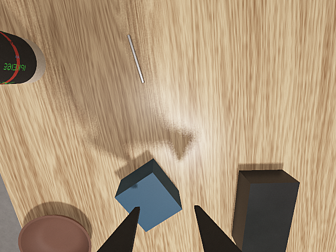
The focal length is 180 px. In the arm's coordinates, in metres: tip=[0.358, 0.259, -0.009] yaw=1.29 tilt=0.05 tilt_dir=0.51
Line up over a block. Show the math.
Block: pixel (149, 195)
Where the gripper would land: (166, 191)
Error right in the image ~ -0.018 m
Error up in the image ~ -0.003 m
Image right, in the arm's axes = (cos(yaw), sin(yaw)) = (cos(1.29), sin(1.29)) = (0.277, 0.961)
Image up, in the arm's axes = (-sin(yaw), cos(yaw)) = (-0.961, 0.277)
Move = error right * image right + error up * image up = -0.018 * (0.277, 0.961) + (-0.003) * (-0.961, 0.277) = (-0.002, -0.018) m
Target = tip + move = (0.358, 0.259) + (-0.002, -0.018) = (0.356, 0.241) m
Length of the move = sqrt((-0.002)**2 + (-0.018)**2) = 0.018 m
Already lined up (within 0.02 m)? 0.018 < 0.02, so yes
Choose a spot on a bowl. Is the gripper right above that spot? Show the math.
Bowl: pixel (54, 235)
Where the gripper would land: (166, 191)
Error right in the image ~ -0.146 m
Error up in the image ~ -0.079 m
Image right, in the arm's axes = (cos(yaw), sin(yaw)) = (cos(1.29), sin(1.29)) = (0.277, 0.961)
Image up, in the arm's axes = (-sin(yaw), cos(yaw)) = (-0.961, 0.277)
Move = error right * image right + error up * image up = -0.146 * (0.277, 0.961) + (-0.079) * (-0.961, 0.277) = (0.035, -0.162) m
Target = tip + move = (0.358, 0.259) + (0.035, -0.162) = (0.393, 0.097) m
Length of the move = sqrt(0.035**2 + (-0.162)**2) = 0.166 m
Lined up (within 0.02 m)? 0.166 >= 0.02, so no
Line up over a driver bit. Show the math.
Driver bit: pixel (135, 58)
Where the gripper would land: (166, 191)
Error right in the image ~ -0.028 m
Error up in the image ~ 0.138 m
Image right, in the arm's axes = (cos(yaw), sin(yaw)) = (cos(1.29), sin(1.29)) = (0.277, 0.961)
Image up, in the arm's axes = (-sin(yaw), cos(yaw)) = (-0.961, 0.277)
Move = error right * image right + error up * image up = -0.028 * (0.277, 0.961) + 0.138 * (-0.961, 0.277) = (-0.140, 0.011) m
Target = tip + move = (0.358, 0.259) + (-0.140, 0.011) = (0.218, 0.270) m
Length of the move = sqrt((-0.140)**2 + 0.011**2) = 0.140 m
Already lined up (within 0.02 m)? 0.140 >= 0.02, so no
